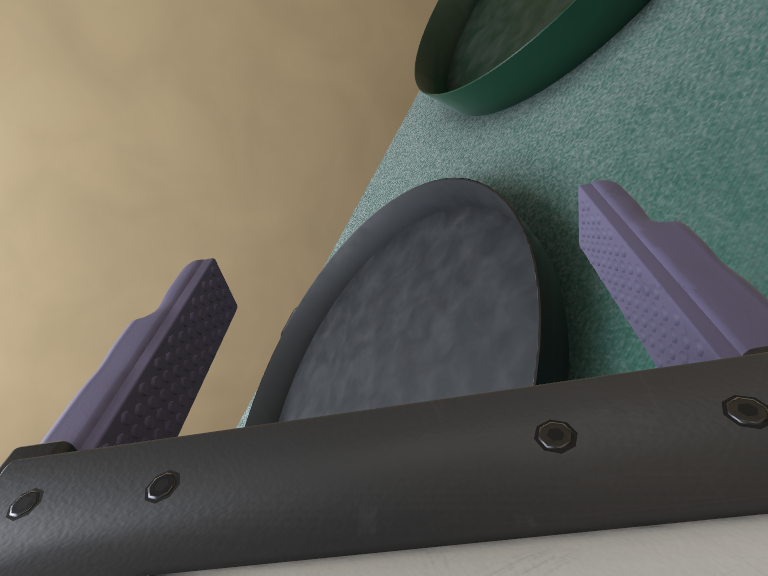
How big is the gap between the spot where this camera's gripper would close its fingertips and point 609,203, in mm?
62

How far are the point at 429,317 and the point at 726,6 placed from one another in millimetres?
470

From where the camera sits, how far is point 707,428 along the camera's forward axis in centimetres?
5.4

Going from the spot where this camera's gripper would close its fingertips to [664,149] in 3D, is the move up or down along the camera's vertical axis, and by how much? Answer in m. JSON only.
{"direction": "up", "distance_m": 0.125}

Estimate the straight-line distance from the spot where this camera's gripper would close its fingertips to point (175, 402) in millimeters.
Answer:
74

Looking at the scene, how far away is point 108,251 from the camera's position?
167.8 centimetres

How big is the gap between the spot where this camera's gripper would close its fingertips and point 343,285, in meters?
0.813

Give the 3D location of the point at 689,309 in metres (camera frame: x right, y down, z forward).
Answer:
(0.055, 0.004, 0.088)

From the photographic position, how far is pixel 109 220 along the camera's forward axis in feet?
5.448

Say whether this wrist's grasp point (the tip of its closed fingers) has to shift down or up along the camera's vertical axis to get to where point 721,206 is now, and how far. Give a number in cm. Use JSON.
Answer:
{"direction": "up", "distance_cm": 5.6}

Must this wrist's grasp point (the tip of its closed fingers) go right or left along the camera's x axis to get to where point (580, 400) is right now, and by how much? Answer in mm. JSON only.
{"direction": "right", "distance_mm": 21}

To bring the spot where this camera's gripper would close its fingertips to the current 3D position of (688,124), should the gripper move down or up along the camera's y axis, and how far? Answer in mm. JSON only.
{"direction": "up", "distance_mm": 146}

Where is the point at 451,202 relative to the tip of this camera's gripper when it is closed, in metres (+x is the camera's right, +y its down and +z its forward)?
(0.100, -0.119, 0.597)

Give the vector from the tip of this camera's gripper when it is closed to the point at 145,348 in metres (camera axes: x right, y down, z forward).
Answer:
(-0.061, 0.026, -0.033)

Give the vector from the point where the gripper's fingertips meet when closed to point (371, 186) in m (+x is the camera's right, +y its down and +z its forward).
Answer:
(-0.031, -0.218, 0.961)

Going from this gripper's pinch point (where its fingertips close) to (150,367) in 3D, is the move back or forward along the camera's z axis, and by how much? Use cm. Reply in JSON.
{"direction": "back", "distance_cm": 3.8}

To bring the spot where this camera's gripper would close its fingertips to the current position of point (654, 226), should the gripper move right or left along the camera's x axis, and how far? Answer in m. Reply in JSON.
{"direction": "right", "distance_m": 0.058}

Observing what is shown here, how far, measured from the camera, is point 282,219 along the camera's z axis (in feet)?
6.201

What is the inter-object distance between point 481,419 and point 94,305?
191.9cm

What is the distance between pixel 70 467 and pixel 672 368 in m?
0.084
